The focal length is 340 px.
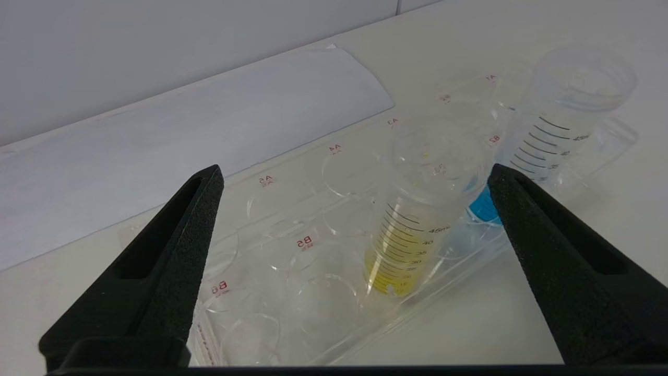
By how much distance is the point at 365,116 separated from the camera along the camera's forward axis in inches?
10.93

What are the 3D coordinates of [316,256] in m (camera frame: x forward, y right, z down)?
(0.206, -0.009, 0.043)

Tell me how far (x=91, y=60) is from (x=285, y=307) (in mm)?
231

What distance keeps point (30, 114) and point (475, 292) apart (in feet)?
1.115

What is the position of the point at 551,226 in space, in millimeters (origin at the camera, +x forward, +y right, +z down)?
(87, 57, 11)

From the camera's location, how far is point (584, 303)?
0.239ft

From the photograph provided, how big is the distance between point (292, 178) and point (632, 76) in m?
0.342

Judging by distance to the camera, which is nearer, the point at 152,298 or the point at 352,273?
the point at 152,298

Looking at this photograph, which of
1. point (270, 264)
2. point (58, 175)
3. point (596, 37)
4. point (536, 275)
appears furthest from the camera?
point (596, 37)

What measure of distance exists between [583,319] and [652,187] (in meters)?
0.252

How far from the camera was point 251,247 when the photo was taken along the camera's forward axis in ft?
0.686

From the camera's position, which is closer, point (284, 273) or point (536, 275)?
point (536, 275)

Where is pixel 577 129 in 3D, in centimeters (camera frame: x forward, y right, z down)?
(12.3, 9.1, -2.1)

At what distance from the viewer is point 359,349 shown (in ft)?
0.587

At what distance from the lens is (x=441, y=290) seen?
0.198 metres

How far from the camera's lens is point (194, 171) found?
0.791ft

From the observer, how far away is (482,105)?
0.292 meters

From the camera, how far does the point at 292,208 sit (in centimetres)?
22.6

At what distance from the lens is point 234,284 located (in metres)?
0.195

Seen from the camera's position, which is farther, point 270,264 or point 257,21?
point 257,21

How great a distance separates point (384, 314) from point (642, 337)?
13.9cm

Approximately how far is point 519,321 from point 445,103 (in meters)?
0.181

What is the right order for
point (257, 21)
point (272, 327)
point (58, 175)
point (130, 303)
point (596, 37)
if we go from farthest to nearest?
point (596, 37) → point (257, 21) → point (58, 175) → point (272, 327) → point (130, 303)
